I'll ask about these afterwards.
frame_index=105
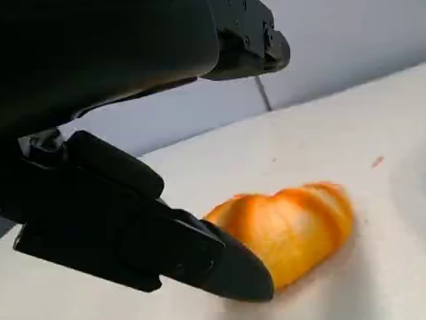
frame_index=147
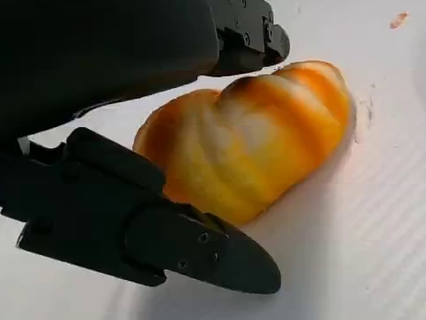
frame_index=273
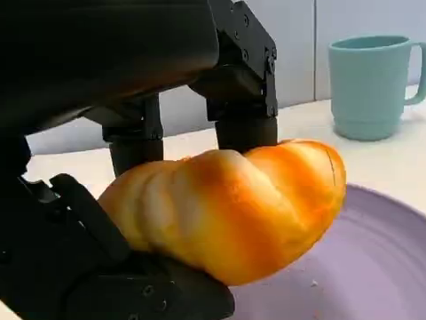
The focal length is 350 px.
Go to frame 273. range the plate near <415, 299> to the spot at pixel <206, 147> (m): 0.269
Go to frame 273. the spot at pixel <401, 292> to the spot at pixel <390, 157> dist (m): 0.178
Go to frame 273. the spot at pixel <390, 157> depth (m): 0.331
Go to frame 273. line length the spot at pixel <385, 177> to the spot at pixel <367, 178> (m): 0.016
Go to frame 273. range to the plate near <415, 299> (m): 0.180
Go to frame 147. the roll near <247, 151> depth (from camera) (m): 0.133
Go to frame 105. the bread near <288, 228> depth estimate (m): 0.209
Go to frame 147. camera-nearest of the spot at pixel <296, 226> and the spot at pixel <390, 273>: spot at pixel <390, 273>
